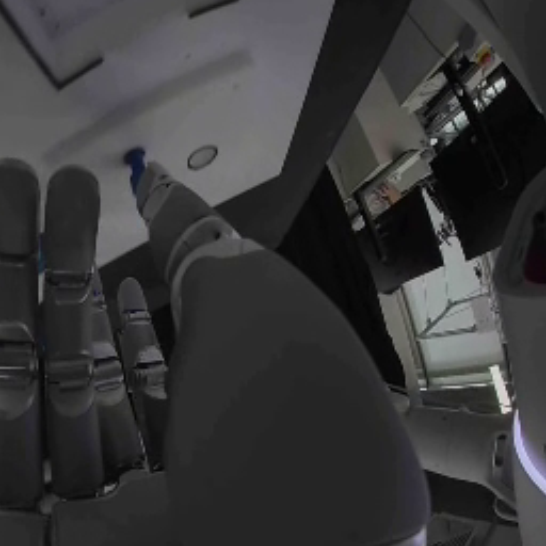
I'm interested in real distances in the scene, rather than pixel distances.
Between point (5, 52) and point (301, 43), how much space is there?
144 mm

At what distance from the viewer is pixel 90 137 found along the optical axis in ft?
0.38

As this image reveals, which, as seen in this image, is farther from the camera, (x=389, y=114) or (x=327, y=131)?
(x=389, y=114)

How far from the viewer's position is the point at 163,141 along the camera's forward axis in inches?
5.82

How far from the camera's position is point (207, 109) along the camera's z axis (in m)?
0.15

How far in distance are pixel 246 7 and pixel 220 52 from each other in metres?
0.02

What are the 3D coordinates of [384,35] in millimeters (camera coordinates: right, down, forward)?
(88, -136, 182)

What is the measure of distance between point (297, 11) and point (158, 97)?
7.7 cm

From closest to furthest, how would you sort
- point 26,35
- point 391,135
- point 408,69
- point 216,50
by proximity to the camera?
1. point 26,35
2. point 216,50
3. point 408,69
4. point 391,135

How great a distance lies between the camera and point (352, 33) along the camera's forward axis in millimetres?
164

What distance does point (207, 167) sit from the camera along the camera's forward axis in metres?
0.20

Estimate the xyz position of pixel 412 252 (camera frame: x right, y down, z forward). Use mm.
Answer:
(774, -96, 1532)

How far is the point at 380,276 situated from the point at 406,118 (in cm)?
73.3

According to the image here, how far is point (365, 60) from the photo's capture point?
0.20 m

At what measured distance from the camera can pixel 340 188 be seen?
5.368ft

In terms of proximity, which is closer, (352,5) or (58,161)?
(58,161)

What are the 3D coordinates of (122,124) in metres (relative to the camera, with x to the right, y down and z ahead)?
(-0.069, -0.059, 0.118)

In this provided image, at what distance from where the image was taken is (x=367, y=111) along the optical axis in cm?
138.3

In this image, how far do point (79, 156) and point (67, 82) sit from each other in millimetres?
59

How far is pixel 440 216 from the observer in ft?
9.71

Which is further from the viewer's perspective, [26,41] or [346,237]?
[346,237]

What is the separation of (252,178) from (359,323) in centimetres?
132.2

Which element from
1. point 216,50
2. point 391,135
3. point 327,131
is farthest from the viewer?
point 391,135
